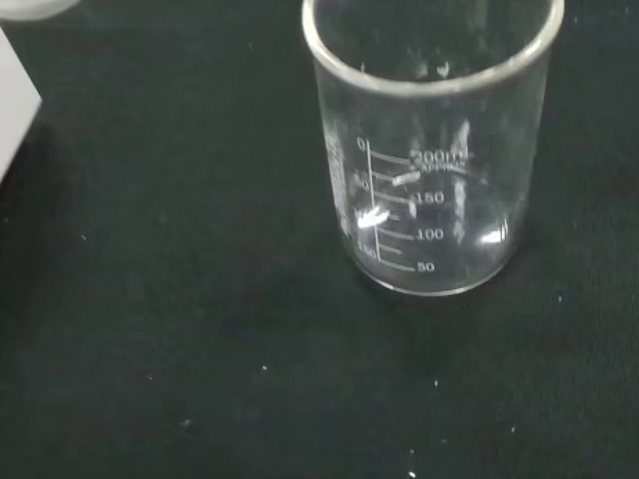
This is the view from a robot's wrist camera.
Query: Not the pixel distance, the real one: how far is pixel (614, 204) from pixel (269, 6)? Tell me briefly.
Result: Best guess: 17.5 cm.
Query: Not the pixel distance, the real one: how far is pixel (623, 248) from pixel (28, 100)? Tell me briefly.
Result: Best guess: 22.6 cm.
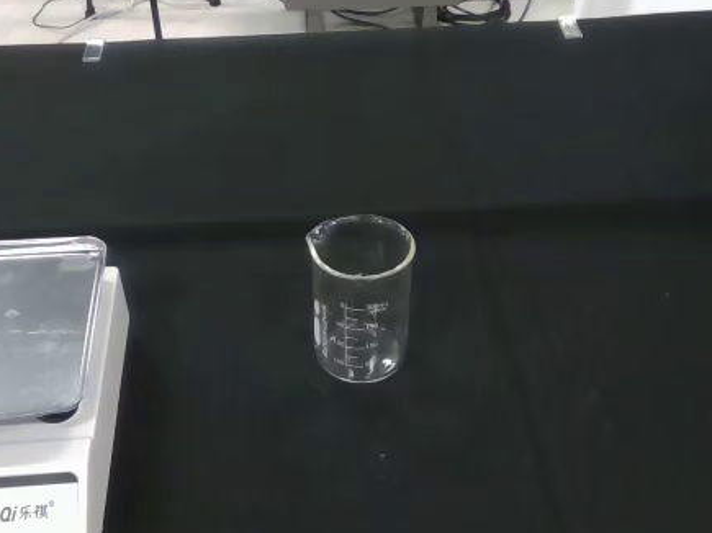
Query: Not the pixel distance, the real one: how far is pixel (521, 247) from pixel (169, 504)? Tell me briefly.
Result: Best guess: 34.7 cm.
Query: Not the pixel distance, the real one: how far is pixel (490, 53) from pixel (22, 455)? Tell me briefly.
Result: Best guess: 66.2 cm.
